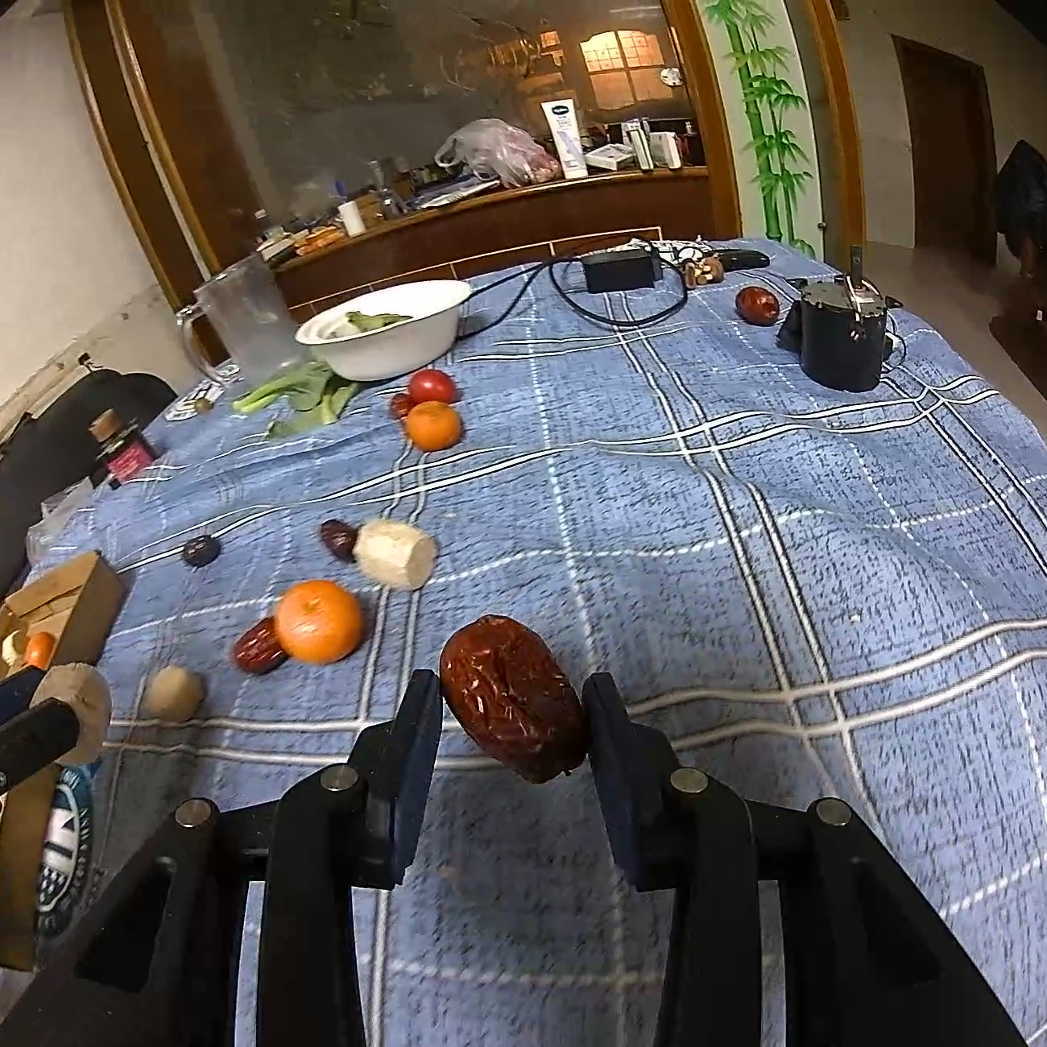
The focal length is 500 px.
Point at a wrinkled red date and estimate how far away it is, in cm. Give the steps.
Location: (507, 692)
Edge pixels: (465, 731), (561, 671)
Size in the image = sqrt((561 - 465)^2 + (731 - 671)^2) = 113 px
True size: about 2.7 cm
Distance = focal length * true size / size in the image = 500 * 2.7 / 113 = 11.9 cm
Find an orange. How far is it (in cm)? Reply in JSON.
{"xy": [320, 616], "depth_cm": 18.7}
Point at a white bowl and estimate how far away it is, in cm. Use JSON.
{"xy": [404, 347], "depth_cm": 35.2}
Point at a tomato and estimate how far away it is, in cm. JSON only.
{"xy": [427, 386], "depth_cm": 31.3}
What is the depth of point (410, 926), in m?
0.12
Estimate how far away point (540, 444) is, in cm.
26.4
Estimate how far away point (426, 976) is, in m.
0.10
